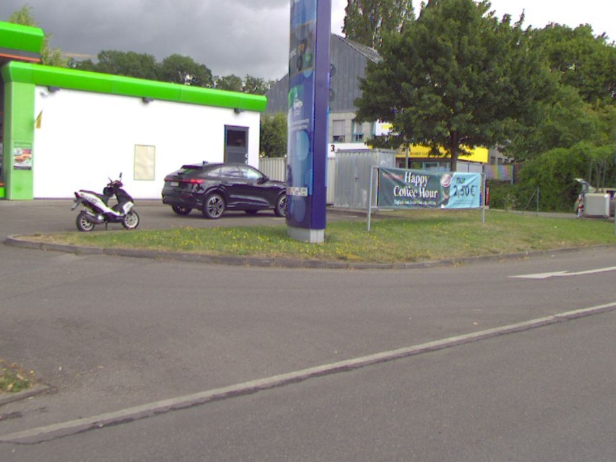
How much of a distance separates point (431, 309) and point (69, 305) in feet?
15.0

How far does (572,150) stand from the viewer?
4493 cm

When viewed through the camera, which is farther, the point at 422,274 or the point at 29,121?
the point at 29,121

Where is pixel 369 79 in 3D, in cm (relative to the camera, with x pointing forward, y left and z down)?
(2447, -219, -526)

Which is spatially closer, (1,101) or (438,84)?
(1,101)

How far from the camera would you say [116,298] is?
26.9 ft

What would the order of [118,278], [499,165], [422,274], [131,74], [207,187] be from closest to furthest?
[118,278], [422,274], [207,187], [131,74], [499,165]

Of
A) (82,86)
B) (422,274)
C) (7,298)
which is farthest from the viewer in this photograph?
(82,86)

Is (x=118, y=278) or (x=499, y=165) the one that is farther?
(x=499, y=165)

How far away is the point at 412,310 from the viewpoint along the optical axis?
8906 millimetres

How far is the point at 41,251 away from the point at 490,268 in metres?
8.61

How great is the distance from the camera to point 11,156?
2012cm

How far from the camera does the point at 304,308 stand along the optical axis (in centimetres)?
850

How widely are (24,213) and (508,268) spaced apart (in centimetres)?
1220

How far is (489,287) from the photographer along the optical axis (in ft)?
36.8

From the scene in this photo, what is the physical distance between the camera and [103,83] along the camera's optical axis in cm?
2208

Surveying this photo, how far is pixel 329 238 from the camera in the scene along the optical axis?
14.7 meters

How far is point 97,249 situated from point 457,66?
1542cm

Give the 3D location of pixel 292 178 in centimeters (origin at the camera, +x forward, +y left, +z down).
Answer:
(1503, 36, -113)

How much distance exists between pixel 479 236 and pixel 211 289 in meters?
9.92

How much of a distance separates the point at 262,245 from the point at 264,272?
171 cm

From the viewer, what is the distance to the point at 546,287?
1163 centimetres

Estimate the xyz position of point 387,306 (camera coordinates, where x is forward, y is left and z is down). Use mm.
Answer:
(9089, -1027, 945)
